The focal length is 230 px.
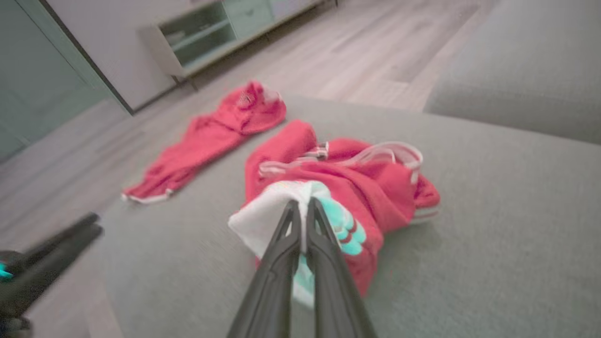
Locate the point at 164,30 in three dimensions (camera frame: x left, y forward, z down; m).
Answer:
(1.005, 1.667, -1.165)

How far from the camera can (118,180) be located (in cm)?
126.8

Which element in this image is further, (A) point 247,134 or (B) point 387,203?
(A) point 247,134

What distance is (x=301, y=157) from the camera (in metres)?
0.240

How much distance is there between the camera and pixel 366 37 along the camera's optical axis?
5.590 feet

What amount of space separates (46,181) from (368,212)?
2.302 metres

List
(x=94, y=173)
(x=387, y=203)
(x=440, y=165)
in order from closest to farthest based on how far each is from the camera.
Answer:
(x=387, y=203) < (x=440, y=165) < (x=94, y=173)

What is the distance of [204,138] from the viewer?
0.426 metres

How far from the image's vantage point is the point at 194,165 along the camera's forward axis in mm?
383

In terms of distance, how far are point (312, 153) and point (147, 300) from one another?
0.856 feet

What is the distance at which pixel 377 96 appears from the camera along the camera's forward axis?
112.0 centimetres

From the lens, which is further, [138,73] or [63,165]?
[138,73]

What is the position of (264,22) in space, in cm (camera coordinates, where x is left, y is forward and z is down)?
(32.6, 206.7, -149.4)

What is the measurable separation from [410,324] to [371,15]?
2550mm

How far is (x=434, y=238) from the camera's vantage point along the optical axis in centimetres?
20.8

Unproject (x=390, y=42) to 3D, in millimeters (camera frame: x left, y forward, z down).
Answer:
(-597, 1524, -970)

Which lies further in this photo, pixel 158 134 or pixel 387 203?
pixel 158 134

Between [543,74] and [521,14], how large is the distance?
0.297 metres

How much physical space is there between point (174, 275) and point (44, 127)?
3.297 m

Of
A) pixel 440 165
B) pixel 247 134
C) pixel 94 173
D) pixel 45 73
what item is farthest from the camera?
pixel 45 73

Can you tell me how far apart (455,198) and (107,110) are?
3079mm

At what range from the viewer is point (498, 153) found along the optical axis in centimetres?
25.7

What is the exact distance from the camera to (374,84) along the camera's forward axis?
3.957ft
